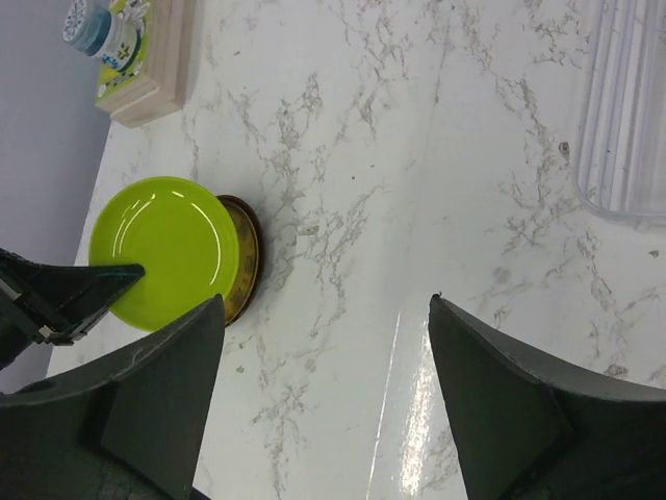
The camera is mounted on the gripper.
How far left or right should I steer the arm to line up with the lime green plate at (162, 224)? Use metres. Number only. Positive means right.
-0.167
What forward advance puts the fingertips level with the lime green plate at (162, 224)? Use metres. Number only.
0.208
